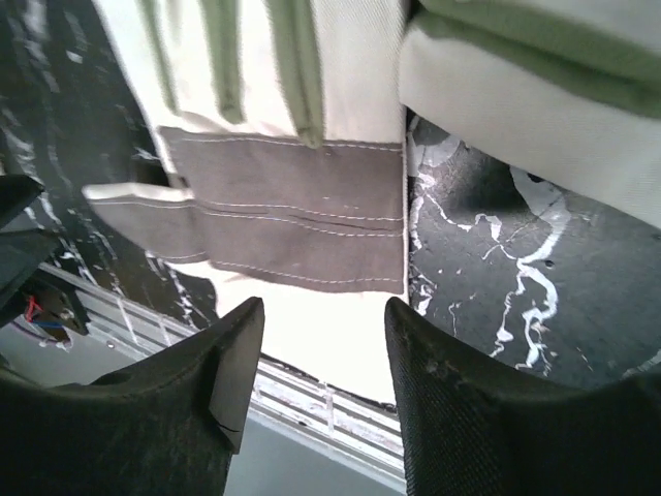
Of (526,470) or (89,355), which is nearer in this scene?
(526,470)

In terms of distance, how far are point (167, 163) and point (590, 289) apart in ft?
0.673

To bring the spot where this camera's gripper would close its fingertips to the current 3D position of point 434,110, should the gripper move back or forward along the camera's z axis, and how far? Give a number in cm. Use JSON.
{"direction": "back", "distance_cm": 1.8}

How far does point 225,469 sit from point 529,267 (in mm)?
132

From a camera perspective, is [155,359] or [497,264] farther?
[497,264]

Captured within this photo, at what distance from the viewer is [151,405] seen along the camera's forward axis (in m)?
0.056

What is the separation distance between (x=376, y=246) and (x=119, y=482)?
14.3 centimetres

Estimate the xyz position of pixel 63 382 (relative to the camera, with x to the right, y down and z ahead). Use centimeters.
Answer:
(-40.2, 19.6, 60.1)

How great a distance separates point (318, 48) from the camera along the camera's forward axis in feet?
0.455

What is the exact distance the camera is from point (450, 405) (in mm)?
73

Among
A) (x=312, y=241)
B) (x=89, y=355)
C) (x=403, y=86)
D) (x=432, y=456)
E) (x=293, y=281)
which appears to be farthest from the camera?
(x=89, y=355)

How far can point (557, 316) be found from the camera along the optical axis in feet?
0.554

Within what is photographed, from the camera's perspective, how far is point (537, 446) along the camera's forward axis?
4.9 cm

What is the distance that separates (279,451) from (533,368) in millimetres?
272

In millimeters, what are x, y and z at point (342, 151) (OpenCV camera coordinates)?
(4, -40, 161)

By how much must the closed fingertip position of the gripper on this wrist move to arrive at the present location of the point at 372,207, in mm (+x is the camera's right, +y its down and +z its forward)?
(20, -39, 22)

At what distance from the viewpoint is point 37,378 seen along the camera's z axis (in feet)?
2.165

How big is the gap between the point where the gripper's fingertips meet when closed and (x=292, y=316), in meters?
0.092

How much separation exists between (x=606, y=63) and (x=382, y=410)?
0.227m

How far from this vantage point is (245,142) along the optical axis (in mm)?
177

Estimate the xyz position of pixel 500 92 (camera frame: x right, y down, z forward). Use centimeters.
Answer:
(5.0, -4.8, 11.9)

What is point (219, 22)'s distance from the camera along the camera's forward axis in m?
0.150

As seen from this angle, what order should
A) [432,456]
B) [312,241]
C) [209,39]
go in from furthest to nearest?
[312,241]
[209,39]
[432,456]

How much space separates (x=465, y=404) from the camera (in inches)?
2.57

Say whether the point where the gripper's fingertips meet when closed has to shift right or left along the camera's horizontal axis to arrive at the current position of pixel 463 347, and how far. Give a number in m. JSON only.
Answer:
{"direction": "right", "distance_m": 0.034}

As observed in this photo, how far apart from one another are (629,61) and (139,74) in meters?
0.188
